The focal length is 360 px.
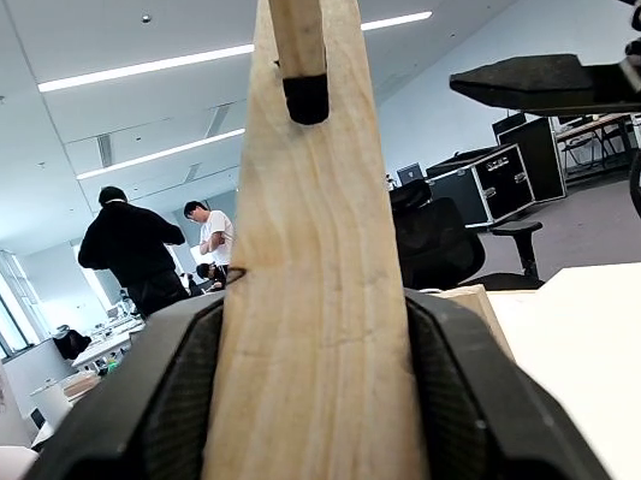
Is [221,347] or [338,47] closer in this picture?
[221,347]

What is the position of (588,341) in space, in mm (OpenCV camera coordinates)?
(395, 150, 535)

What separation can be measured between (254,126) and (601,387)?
532mm

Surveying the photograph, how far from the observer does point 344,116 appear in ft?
0.336

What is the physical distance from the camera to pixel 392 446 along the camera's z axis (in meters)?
0.064

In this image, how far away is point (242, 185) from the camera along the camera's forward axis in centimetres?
9.3

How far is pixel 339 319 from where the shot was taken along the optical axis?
7.7 cm

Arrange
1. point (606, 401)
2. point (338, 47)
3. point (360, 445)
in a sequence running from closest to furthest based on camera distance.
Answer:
point (360, 445), point (338, 47), point (606, 401)

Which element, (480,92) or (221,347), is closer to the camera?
(221,347)

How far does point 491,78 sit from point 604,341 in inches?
20.80

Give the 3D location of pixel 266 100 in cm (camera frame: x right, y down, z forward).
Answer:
(-1.6, -4.0, 10.9)

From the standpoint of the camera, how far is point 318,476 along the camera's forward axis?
6.2cm

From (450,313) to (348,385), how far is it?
0.082 feet

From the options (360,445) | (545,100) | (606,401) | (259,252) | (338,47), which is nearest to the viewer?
(360,445)

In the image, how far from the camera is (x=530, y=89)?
16.8 cm

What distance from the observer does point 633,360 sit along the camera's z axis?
459 mm

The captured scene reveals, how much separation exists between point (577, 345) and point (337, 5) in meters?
0.596

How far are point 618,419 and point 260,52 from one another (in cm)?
49.7

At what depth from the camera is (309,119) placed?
102mm

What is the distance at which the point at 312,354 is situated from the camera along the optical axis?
73 mm

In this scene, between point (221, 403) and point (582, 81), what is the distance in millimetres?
201

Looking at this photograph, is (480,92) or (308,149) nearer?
(308,149)

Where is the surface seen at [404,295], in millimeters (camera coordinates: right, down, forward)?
(19, 13, 83)
